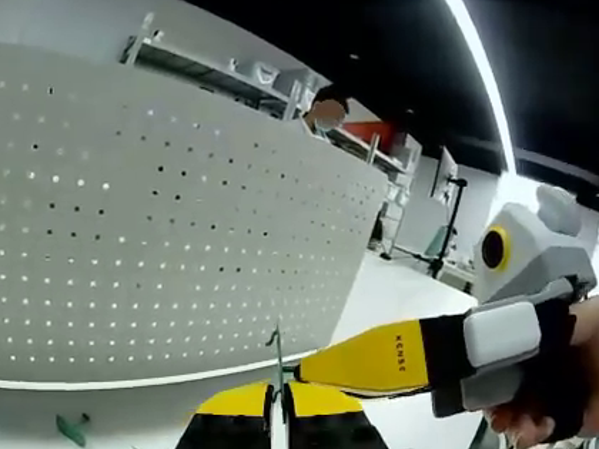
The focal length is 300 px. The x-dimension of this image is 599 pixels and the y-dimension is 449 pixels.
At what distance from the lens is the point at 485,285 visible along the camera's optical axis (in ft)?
0.53

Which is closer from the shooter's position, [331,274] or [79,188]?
[79,188]

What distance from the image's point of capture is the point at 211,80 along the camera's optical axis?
8.361 feet

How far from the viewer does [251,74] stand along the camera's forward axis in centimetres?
251.4

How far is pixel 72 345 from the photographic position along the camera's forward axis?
24.6 centimetres

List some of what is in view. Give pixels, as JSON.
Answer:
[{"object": "hook", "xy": [278, 372]}]

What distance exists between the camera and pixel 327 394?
0.09 m

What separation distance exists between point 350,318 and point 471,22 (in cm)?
209.1

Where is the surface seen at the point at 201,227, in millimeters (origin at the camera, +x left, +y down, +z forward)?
(109, 3, 324)

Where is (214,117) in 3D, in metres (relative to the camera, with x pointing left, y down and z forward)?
(0.087, -0.114, 0.295)

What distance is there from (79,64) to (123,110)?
0.07 m

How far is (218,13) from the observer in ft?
8.09

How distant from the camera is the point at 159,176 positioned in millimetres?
275

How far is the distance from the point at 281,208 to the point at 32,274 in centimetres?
30.9

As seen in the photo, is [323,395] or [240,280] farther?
[240,280]

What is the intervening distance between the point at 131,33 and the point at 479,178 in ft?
18.12

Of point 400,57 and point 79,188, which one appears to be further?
point 400,57

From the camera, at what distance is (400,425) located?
0.39 m
